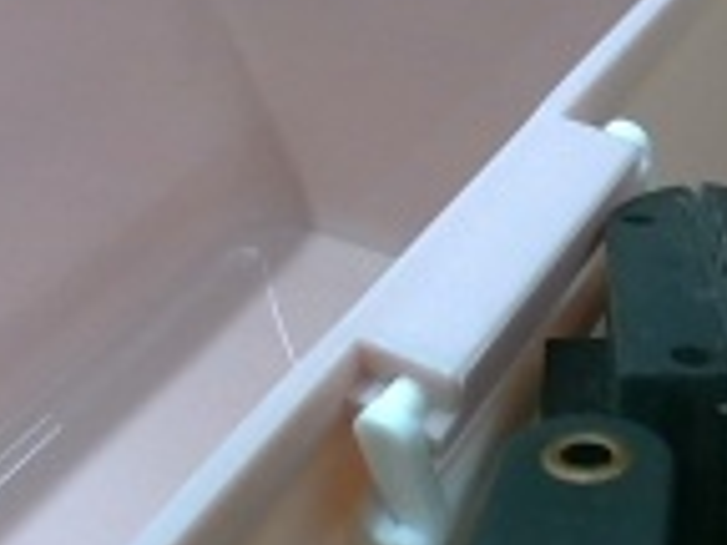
<question>What's the additional depth of the surface at x=497, y=58 compared with the white latch seen at x=487, y=275 (centimetres)? Return JSON.</question>
<answer>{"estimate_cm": 15}</answer>
<question>How far does the camera sit from the surface at x=260, y=497 (centimetres)? Return JSON.</question>
<answer>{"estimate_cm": 7}</answer>
<question>What distance is there between the surface at x=497, y=58 and the white latch seen at x=487, y=275 (centimetres)? Return JSON.</question>
<answer>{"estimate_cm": 15}</answer>
<question>How distant is the surface at x=113, y=421 from the surface at x=153, y=391 (centimetres)? Return JSON.</question>
<answer>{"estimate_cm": 1}</answer>
<question>Tell me the distance between the surface at x=366, y=194 and the surface at x=138, y=194. Answer in centimetres. Return JSON.</question>
<answer>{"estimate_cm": 5}</answer>
<question>How far from the camera would you say the surface at x=148, y=280 is (centimetres)? Return JSON.</question>
<answer>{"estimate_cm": 29}</answer>
<question>Estimate the true distance between the surface at x=260, y=497 and the surface at x=148, y=280. Answer in centimetres. Return JSON.</question>
<answer>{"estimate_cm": 22}</answer>
